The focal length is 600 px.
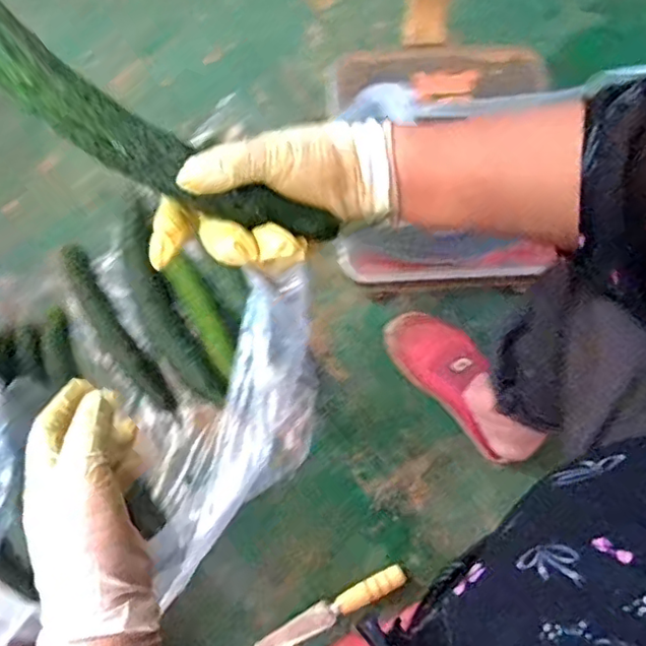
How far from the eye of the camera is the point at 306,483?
0.789 meters

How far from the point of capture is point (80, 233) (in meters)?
1.024

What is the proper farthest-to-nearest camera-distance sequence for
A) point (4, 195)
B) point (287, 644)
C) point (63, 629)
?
point (4, 195) → point (287, 644) → point (63, 629)

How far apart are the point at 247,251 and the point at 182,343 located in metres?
0.474

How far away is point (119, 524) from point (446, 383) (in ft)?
1.742

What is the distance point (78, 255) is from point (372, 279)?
0.406 m

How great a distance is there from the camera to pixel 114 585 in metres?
0.303

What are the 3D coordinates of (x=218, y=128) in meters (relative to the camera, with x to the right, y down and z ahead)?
(-0.151, -0.282, 0.861)

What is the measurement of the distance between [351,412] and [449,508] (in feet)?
0.559

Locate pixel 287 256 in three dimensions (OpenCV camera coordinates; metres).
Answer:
(-0.020, -0.038, 0.342)

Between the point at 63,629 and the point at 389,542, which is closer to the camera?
the point at 63,629

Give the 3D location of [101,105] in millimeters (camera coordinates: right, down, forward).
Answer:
(-122, -120, 325)

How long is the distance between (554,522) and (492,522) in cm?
58.2

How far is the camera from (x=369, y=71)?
2.730 feet

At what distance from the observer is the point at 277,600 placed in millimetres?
756

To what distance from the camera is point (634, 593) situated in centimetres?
18.9

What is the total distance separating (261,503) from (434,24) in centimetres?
71.9

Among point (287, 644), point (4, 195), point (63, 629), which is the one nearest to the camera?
point (63, 629)

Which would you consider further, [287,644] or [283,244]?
[287,644]

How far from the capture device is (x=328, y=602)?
0.750m

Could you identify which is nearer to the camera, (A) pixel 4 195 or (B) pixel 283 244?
(B) pixel 283 244

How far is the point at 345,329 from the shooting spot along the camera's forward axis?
2.699 ft

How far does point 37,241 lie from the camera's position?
3.309 ft
